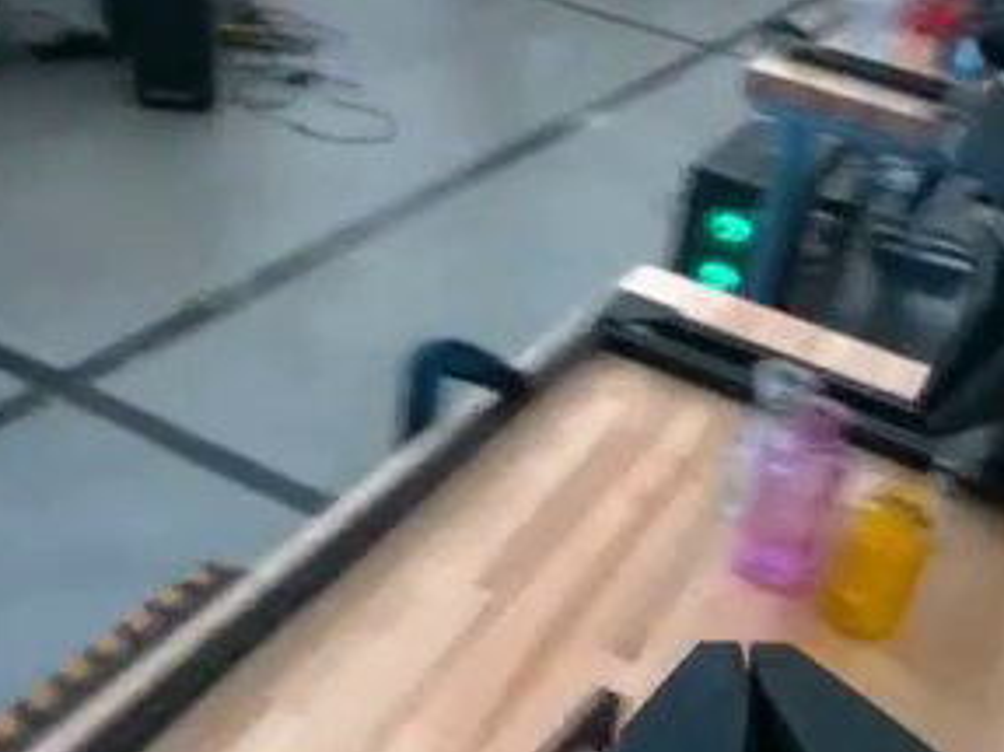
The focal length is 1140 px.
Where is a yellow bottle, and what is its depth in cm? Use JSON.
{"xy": [883, 550], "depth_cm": 71.4}
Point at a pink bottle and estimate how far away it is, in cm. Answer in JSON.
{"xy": [799, 456], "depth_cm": 73.0}
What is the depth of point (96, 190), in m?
2.967
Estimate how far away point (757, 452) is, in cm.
75.6
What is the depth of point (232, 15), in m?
4.258
